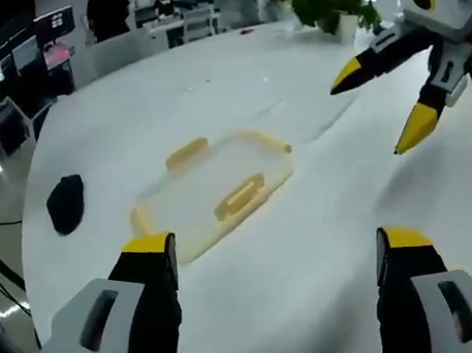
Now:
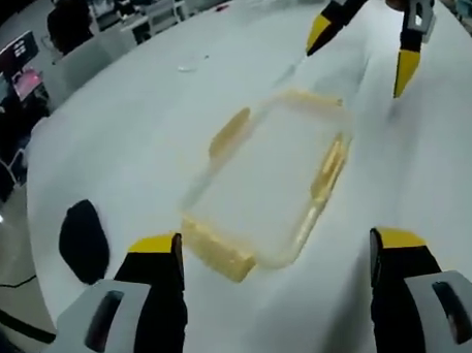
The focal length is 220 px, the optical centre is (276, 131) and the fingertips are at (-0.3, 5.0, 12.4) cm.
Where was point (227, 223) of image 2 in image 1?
[161, 221]
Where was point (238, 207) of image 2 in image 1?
[172, 212]
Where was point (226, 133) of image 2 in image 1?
[183, 154]
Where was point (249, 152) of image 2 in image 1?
[199, 172]
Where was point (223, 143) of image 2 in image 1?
[181, 160]
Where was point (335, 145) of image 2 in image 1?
[248, 184]
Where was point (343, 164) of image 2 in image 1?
[264, 202]
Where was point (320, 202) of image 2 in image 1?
[228, 225]
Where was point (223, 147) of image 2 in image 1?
[181, 163]
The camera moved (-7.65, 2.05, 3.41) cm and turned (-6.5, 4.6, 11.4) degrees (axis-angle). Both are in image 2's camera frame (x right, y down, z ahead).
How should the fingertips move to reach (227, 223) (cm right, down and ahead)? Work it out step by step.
Match in image 1: (161, 221)
Lens distortion: too large to triangulate
Depth by eye ≈ 16.0 cm
Right of the camera ≈ -3.9 cm
Down from the camera ≈ 7.3 cm
Offset = (right, down, depth) - fingertips = (-3.9, 7.3, 16.0) - (-0.3, 5.0, 12.4) = (-3.6, 2.3, 3.6) cm
Between the fingers? no
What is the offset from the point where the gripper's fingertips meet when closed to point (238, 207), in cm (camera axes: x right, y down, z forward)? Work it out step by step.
Match in image 1: (172, 212)
Lens distortion: too large to triangulate
Depth by eye ≈ 17.0 cm
Right of the camera ≈ -3.1 cm
Down from the camera ≈ 6.2 cm
Offset = (right, down, depth) - fingertips = (-3.1, 6.2, 17.0) - (-0.3, 5.0, 12.4) = (-2.8, 1.2, 4.6) cm
Between the fingers? no
